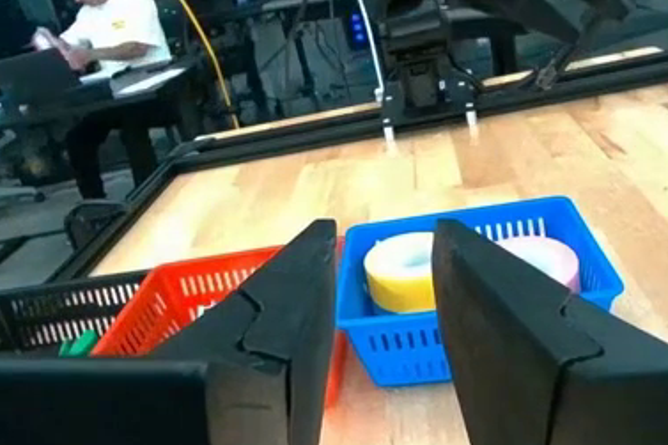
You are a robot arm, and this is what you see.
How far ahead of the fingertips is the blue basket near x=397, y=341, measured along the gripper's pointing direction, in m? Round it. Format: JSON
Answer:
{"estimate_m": 0.16}
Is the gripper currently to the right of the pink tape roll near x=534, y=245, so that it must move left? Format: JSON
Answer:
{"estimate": false}
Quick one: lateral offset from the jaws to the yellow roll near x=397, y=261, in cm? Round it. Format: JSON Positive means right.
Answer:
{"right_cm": 3}
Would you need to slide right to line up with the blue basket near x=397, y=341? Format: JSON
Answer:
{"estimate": true}
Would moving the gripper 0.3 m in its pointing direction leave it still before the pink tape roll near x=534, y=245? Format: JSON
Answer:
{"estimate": false}
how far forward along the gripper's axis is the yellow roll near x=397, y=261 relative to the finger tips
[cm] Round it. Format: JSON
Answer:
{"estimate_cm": 23}
